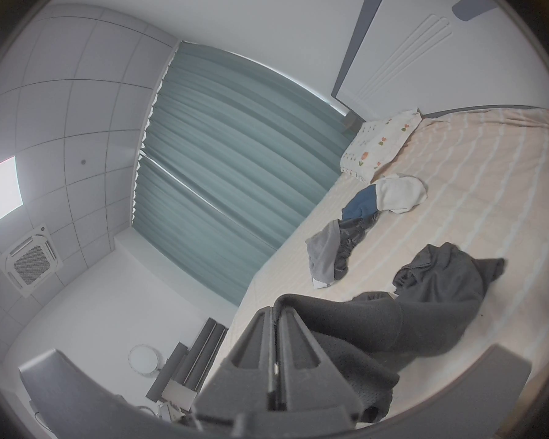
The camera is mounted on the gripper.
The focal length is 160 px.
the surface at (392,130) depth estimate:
1.9 feet
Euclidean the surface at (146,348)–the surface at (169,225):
6.8 feet
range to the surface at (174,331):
6.7 feet
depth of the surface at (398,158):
1.9 feet
